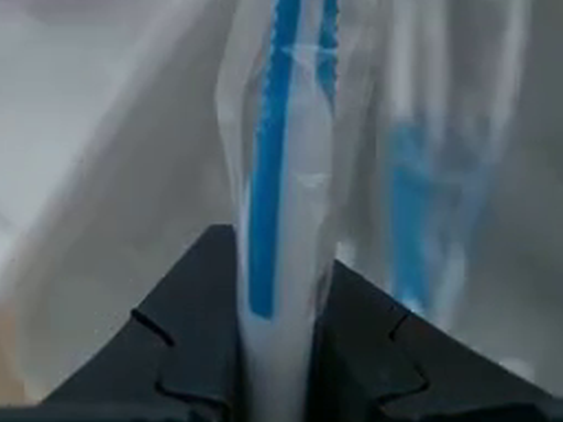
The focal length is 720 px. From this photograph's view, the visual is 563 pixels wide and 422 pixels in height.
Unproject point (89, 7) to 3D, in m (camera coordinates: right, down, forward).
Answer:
(-0.065, -0.069, 0.233)

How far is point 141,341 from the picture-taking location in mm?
70

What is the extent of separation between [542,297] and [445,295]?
3.8 centimetres

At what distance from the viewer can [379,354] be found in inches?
2.79

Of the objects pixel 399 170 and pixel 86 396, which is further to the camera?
pixel 399 170

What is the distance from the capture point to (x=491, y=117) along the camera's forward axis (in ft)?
0.69

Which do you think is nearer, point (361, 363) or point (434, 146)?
point (361, 363)

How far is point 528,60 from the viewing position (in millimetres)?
225

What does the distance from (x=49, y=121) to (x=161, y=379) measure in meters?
0.21

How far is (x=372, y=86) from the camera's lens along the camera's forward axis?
0.670ft

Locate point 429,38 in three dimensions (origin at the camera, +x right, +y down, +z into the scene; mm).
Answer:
(41, -49, 203)

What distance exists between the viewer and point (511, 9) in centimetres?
20.6

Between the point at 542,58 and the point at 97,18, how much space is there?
0.14 metres

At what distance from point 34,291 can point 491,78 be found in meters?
0.14

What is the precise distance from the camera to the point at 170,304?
78 mm

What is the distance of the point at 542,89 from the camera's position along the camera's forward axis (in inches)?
8.91
